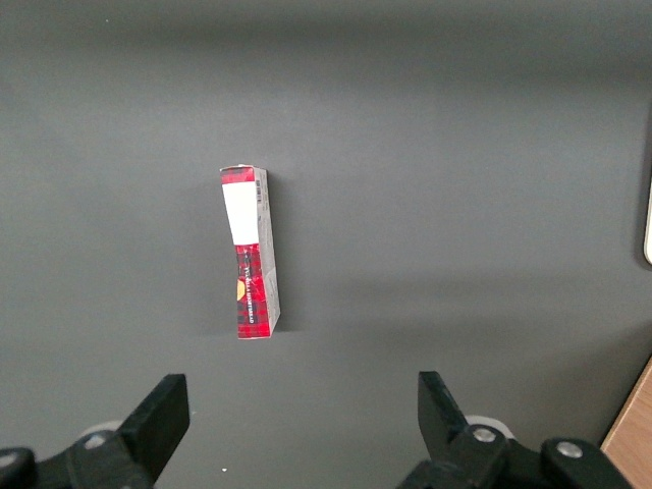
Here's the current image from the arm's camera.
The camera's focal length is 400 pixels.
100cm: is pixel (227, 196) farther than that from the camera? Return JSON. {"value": false}
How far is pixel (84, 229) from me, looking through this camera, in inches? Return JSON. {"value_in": 21.2}
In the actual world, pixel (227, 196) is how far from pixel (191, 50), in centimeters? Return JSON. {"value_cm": 20.7}
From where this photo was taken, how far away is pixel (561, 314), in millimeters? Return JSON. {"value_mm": 560}
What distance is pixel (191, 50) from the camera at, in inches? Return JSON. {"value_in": 19.6}
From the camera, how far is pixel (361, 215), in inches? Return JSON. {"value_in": 21.1}
